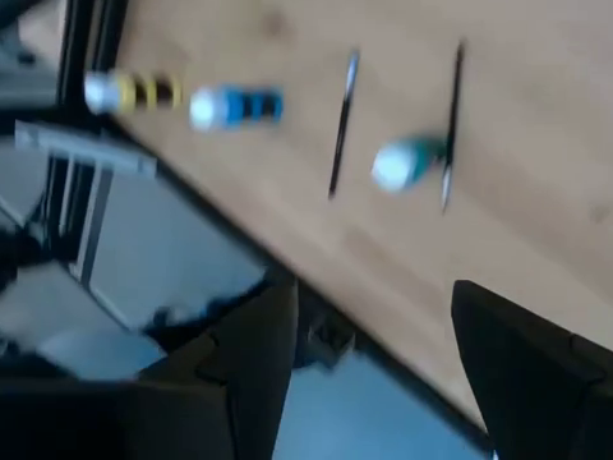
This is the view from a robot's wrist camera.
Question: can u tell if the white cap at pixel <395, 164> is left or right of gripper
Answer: right

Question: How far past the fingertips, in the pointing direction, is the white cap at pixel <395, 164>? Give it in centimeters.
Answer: 19.0

